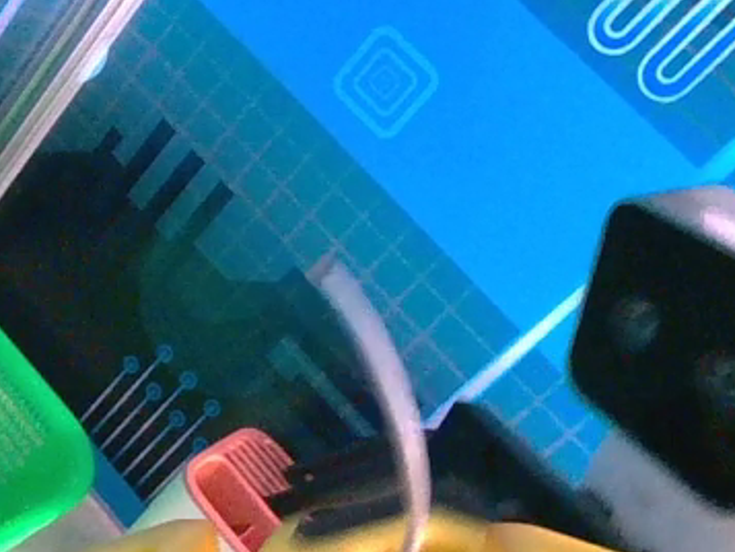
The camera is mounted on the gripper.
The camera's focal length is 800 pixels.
**Find the distance between the point at (655, 524) and the camera. Use millimetres. Leave out the unit.**
151

**depth of the point at (7, 487)
Use millimetres. Leave out the unit.**
674

**Tell me the distance from the viewpoint to the point at (318, 29). Use millimetres. Leave out the unit.**
705

**Verify: the point at (458, 211) has smaller depth from the camera than the point at (684, 421). Write 1 for yes and 0 for no.**
0

**Tell me the distance between the camera and the point at (445, 365). Use millimetres. Leave out the unit.**
708

**Please tell me the depth of the point at (443, 231) as seen from the camera. Use millimetres. Leave out the unit.**
693

